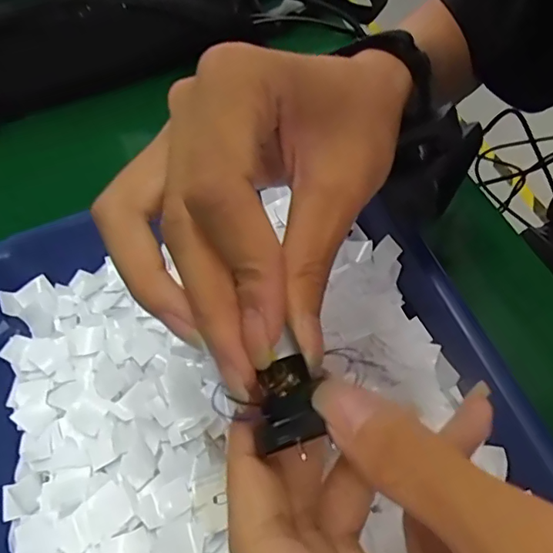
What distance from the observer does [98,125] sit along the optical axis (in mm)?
458

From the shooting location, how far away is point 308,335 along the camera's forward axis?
0.517 ft

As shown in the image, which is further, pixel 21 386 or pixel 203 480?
pixel 21 386

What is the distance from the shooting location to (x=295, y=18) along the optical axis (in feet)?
1.42

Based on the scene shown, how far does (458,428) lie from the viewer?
15.6 centimetres

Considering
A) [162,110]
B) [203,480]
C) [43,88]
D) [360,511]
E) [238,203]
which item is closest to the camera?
[238,203]

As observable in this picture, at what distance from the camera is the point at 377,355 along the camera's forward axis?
0.25 metres

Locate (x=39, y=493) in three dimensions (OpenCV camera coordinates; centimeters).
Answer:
(-11.2, 10.2, 25.1)

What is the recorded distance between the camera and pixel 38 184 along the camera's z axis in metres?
0.51

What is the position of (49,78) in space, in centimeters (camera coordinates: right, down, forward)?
(-17.7, -15.5, 39.1)

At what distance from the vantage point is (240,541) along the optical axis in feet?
0.43

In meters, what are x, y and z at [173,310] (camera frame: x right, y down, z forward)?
(-0.033, 0.011, 0.163)

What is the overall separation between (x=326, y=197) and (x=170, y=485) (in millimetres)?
155

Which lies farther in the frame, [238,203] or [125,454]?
[125,454]

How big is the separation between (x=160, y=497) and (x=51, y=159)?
1.186 feet

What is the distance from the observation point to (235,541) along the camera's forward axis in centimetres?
13.3

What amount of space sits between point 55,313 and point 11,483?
9.3 centimetres

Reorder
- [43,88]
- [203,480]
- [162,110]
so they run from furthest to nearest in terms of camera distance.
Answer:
[162,110] > [43,88] > [203,480]

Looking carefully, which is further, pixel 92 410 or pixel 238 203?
pixel 92 410

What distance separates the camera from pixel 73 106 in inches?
16.85

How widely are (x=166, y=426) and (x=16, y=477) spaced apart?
0.08m

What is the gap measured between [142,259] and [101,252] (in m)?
0.16
